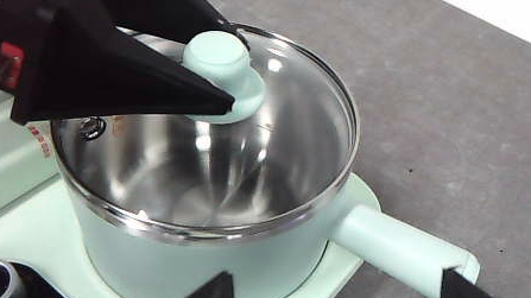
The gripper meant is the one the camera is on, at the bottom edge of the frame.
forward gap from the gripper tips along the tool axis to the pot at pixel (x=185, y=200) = 154 millimeters
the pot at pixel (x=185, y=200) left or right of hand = left
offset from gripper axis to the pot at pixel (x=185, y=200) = left: 80 millimeters; down: 51 millimeters
